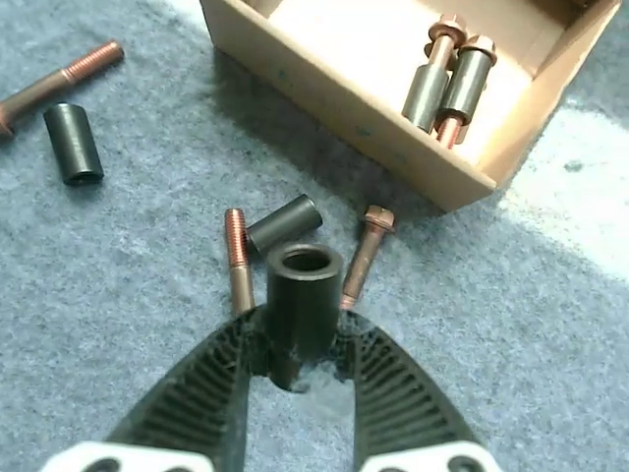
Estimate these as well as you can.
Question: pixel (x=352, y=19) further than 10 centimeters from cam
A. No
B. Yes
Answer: B

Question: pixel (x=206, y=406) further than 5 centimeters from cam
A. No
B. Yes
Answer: B

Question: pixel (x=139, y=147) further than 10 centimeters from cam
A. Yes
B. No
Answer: A

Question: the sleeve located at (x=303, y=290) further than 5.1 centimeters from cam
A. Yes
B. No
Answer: A

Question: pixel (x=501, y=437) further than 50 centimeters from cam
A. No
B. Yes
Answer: A

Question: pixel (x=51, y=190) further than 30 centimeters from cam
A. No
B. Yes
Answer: A

